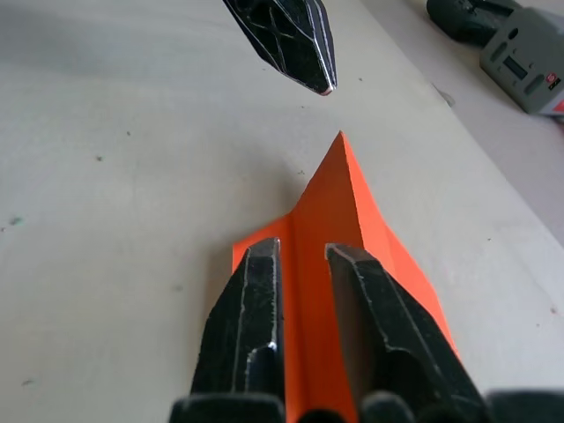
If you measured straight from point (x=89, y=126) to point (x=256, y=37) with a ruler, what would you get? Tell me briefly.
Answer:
The distance from point (x=89, y=126) to point (x=256, y=37) is 100 mm.
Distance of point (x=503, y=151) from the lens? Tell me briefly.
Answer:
Relative to the camera, point (x=503, y=151) sits at a depth of 285 mm.
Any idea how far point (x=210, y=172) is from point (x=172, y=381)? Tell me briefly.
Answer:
The straight-line distance between point (x=210, y=172) and point (x=172, y=381) is 104 mm.
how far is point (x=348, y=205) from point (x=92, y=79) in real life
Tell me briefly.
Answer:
The actual distance between point (x=92, y=79) and point (x=348, y=205) is close to 158 mm.
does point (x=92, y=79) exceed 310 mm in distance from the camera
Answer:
No.
